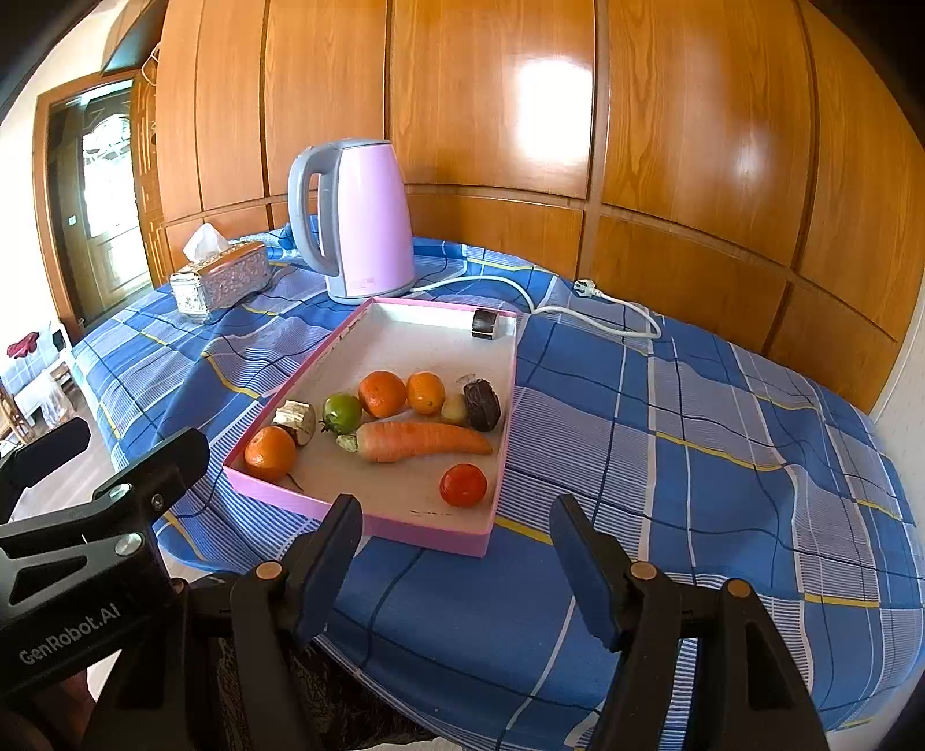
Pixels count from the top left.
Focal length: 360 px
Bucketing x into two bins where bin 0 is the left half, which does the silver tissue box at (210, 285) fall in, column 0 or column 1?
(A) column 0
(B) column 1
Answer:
A
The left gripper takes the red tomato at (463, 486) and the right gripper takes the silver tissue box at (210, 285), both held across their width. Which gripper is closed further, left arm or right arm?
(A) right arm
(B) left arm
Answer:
B
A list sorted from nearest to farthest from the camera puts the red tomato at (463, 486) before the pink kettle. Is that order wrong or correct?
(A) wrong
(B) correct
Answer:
B
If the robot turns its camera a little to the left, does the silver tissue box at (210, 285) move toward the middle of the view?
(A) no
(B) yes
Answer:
B
